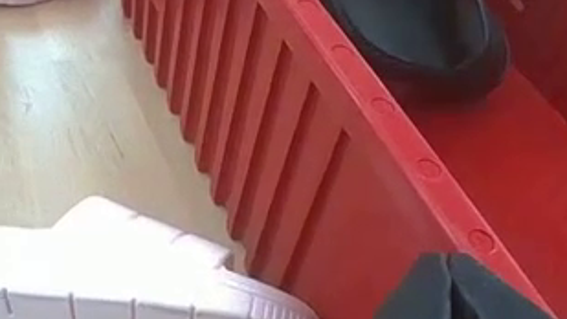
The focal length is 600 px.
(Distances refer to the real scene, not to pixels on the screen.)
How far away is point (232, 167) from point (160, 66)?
138 millimetres

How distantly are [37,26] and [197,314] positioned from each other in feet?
1.142

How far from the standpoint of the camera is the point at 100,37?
1.764 ft

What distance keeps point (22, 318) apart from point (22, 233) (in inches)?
1.45

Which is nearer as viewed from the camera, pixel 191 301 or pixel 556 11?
pixel 191 301

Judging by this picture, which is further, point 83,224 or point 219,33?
point 219,33

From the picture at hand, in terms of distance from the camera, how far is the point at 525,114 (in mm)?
606

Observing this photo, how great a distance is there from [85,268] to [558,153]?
0.478m

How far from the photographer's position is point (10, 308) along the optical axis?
0.273 metres

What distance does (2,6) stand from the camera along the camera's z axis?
53.1 centimetres

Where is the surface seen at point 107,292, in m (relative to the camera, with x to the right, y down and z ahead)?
(-0.071, 0.056, 0.264)

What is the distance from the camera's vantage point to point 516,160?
0.549 m

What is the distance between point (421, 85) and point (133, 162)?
23.9 centimetres

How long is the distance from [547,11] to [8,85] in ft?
1.683

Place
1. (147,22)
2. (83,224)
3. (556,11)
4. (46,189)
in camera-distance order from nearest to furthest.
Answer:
1. (83,224)
2. (46,189)
3. (147,22)
4. (556,11)

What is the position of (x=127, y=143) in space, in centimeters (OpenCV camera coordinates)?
(-10.9, -1.1, 45.7)

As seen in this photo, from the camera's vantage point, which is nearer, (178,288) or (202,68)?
(178,288)

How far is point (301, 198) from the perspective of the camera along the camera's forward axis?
1.017 ft

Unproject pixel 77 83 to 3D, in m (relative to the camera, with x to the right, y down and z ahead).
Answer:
(-0.151, -0.057, 0.489)

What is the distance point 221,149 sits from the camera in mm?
404

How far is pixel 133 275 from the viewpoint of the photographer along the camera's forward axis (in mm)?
266

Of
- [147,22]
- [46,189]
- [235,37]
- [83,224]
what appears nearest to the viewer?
[83,224]

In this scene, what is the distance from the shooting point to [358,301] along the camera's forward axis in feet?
0.882
